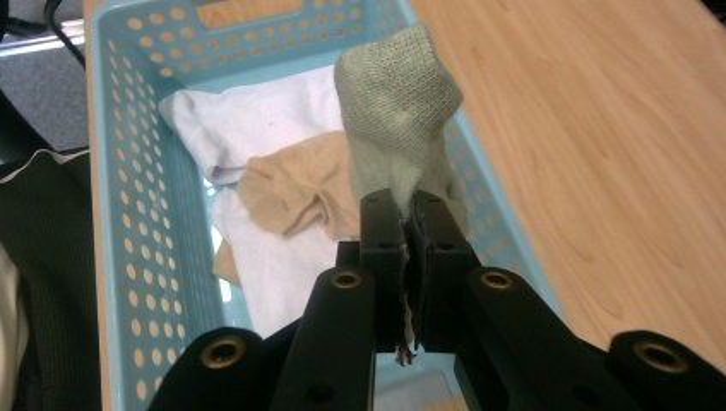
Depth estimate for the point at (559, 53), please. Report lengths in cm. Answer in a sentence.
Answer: The camera is separated from the point at (559, 53) by 35.2 cm.
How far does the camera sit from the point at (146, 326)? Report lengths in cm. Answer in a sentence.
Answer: From the lens, the point at (146, 326) is about 19.7 cm away.
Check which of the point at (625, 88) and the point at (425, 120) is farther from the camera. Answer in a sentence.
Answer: Given the point at (625, 88) and the point at (425, 120), the farther one from the lens is the point at (625, 88).
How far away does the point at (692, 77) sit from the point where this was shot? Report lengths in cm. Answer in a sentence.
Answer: From where the picture was taken, the point at (692, 77) is about 34.8 cm away.
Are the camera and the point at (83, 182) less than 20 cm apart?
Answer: nope
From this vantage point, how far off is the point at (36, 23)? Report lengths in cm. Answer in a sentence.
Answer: The range from the camera to the point at (36, 23) is 113.9 cm.
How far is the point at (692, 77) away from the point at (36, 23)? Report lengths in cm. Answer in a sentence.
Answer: Going straight from the point at (692, 77) to the point at (36, 23) covers 159.2 cm.
